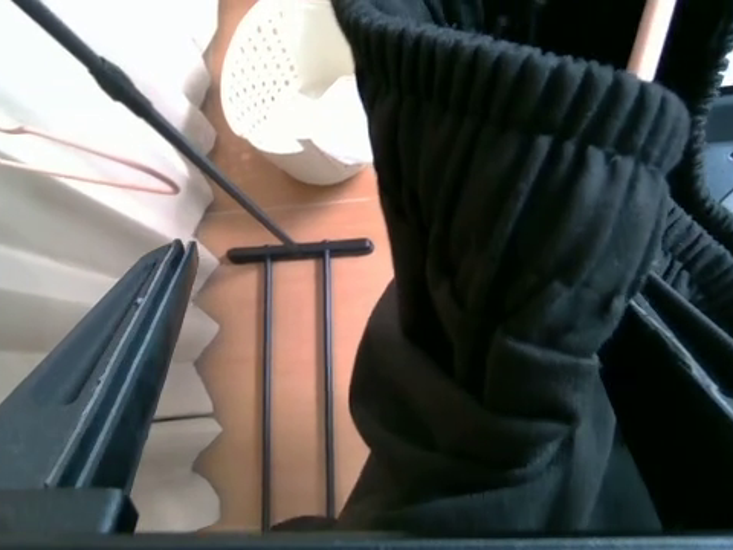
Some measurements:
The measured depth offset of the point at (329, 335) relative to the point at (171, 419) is 20 cm.
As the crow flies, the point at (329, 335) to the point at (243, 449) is 37 cm.
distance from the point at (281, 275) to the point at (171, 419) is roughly 47 cm
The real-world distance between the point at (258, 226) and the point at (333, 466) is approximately 67 cm.
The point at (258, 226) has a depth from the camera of 140 cm.
